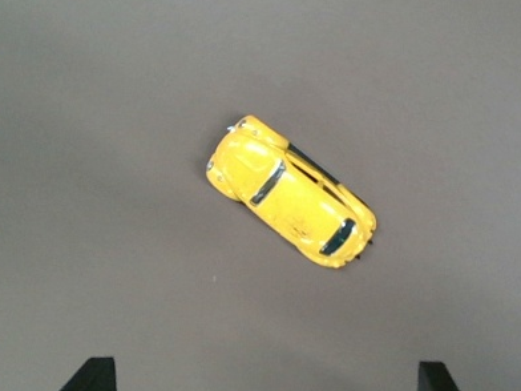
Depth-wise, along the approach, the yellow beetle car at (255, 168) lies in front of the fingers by 13.4 centimetres.
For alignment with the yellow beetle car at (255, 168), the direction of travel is left.
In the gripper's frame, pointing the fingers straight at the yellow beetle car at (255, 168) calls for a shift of 1.6 centimetres left and 5.4 centimetres up.
